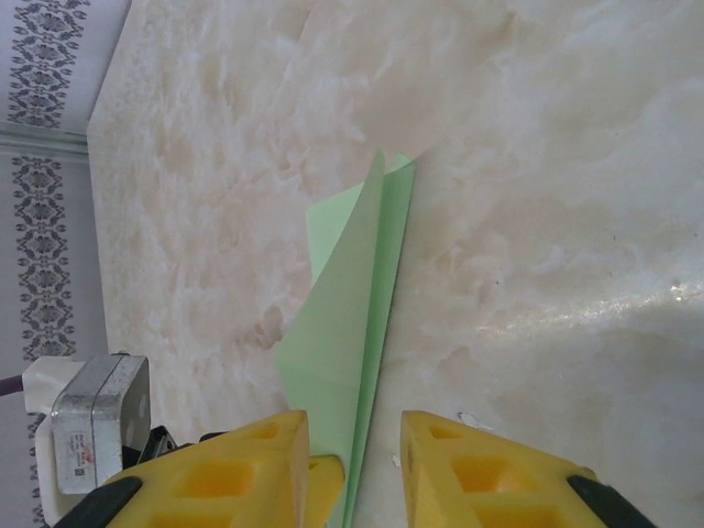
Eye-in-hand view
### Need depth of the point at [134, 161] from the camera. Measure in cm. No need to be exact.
53cm

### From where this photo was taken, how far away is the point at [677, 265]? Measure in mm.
124mm

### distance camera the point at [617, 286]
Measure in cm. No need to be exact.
14cm

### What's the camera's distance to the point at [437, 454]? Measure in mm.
70mm

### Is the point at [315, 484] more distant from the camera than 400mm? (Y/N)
N

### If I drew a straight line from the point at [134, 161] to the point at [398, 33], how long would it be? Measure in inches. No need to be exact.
17in

